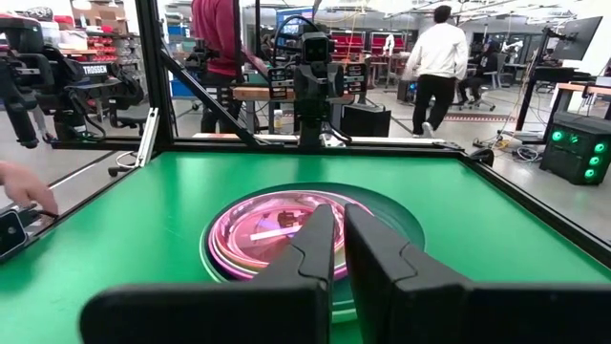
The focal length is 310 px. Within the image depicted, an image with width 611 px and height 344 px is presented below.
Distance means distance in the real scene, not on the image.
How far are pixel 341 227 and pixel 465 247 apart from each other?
18.2 centimetres

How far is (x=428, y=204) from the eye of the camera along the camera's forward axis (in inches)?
20.89

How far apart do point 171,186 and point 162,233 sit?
168 millimetres

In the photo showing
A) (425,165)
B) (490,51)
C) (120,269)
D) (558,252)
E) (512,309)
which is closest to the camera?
(512,309)

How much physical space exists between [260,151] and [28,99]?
0.453 m

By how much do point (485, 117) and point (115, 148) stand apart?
18.731ft

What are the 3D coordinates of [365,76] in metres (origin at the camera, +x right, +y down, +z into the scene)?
(0.117, -0.188, 0.607)

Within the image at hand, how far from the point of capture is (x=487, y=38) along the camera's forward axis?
5.031m

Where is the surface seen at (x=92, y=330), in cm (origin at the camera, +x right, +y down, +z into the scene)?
(-2.5, 1.8, 3.6)

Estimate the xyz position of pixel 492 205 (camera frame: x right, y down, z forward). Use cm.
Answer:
(32.6, 5.7, 53.7)

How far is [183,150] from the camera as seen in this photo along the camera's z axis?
2.496 feet

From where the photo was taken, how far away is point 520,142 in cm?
412.3

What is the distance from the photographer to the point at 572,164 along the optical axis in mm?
3283

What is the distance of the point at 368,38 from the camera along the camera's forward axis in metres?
5.223

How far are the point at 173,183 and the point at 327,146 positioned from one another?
0.367 m

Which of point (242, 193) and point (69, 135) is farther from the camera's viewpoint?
point (69, 135)

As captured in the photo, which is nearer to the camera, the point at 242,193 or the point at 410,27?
the point at 242,193

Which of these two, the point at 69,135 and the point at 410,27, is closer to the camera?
the point at 69,135

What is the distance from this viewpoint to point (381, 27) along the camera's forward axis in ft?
16.889

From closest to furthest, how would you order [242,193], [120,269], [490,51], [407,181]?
[120,269], [242,193], [407,181], [490,51]

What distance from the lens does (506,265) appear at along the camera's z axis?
0.376 m

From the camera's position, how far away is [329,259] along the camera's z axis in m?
0.067

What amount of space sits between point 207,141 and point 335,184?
18.11 inches
